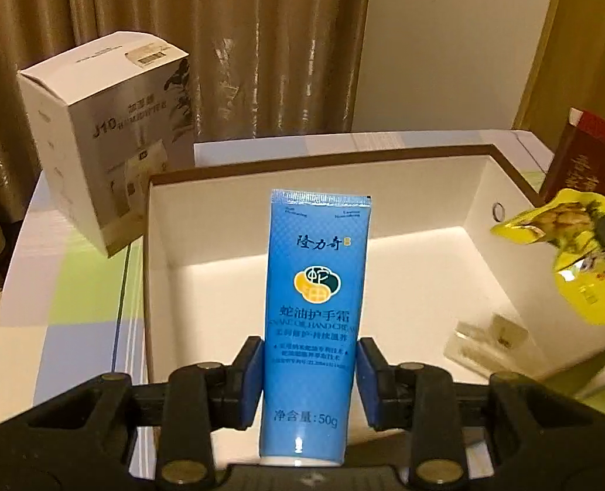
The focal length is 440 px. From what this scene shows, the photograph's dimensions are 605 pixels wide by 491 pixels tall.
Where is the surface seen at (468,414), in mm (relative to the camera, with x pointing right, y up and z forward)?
(38, -39, 90)

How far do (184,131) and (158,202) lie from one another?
0.10 meters

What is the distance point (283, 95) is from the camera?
1.48 metres

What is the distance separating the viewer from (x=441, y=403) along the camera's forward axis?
3.22 inches

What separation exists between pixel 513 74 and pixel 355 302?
0.72 meters

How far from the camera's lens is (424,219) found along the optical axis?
1.535 feet

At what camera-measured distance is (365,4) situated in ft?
4.04

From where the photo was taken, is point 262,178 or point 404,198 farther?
point 404,198

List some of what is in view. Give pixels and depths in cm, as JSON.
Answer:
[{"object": "red packet", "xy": [597, 155], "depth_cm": 40.9}, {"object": "white open box", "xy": [438, 173], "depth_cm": 42.2}, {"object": "white humidifier carton", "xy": [110, 126], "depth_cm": 34.9}, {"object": "blue hand cream tube", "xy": [315, 302], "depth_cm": 13.2}, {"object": "checked tablecloth", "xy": [58, 313], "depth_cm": 37.4}]

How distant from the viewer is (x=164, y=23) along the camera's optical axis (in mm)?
1179

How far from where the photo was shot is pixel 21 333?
353 millimetres

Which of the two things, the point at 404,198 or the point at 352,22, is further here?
the point at 352,22

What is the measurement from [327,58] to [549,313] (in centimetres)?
126.7

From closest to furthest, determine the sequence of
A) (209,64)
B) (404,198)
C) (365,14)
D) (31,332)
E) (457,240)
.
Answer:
(31,332), (404,198), (457,240), (365,14), (209,64)

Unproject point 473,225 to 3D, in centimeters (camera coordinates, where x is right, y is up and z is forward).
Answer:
(19.6, 2.3, 47.3)

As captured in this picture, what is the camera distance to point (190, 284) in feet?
1.36

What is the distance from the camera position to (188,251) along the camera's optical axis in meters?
0.41

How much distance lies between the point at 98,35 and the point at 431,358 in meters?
1.28
